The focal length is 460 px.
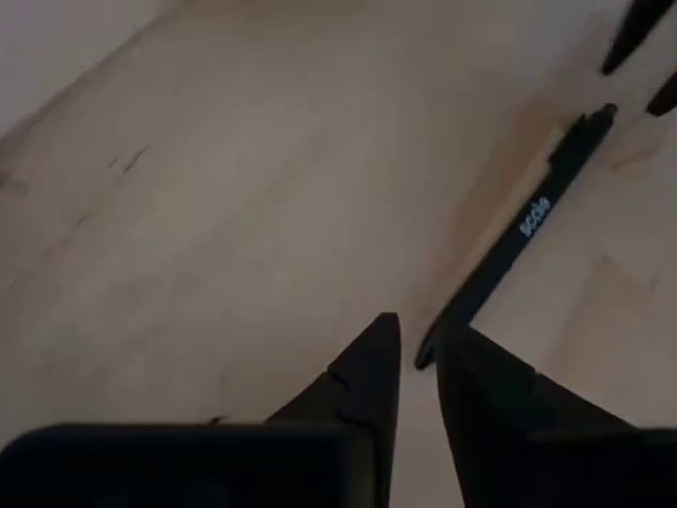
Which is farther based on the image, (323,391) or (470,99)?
(470,99)

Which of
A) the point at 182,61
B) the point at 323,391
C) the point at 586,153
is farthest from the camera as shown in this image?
the point at 586,153

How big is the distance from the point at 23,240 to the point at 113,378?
4.9 cm

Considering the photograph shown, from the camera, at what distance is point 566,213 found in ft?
0.591

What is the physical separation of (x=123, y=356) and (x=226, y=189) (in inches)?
2.37

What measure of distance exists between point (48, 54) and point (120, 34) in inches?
0.90

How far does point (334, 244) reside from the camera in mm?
159

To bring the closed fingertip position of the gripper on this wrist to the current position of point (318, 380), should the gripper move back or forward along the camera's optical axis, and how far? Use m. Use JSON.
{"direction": "back", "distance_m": 0.037}

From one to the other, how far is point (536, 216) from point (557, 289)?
3.0 centimetres

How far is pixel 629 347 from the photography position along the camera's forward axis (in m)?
0.172

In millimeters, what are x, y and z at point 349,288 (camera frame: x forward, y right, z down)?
(157, 4, 12)

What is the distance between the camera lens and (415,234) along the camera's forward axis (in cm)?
16.6

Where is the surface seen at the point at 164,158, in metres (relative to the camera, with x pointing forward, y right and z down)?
(0.155, -0.057, -0.031)

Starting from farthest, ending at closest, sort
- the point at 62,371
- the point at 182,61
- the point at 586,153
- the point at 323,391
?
the point at 586,153, the point at 182,61, the point at 62,371, the point at 323,391

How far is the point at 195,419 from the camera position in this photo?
0.139 metres

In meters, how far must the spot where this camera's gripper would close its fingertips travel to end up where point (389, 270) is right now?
0.055

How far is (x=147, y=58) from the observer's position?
0.162 meters

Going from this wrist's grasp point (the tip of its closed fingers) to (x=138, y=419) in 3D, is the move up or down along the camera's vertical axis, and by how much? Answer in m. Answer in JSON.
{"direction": "down", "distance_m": 0.028}

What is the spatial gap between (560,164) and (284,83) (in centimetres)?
11.5

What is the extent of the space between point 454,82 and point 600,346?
0.121m

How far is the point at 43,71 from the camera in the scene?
6.07 inches

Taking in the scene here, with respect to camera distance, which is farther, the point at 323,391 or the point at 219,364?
the point at 219,364

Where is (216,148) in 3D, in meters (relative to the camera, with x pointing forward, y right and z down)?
(0.159, -0.041, -0.036)

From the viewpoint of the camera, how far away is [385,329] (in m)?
0.093

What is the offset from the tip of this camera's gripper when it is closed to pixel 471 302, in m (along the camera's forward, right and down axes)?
(0.053, 0.028, -0.003)

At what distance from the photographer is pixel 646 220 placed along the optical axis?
187mm

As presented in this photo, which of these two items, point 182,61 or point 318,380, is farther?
point 182,61
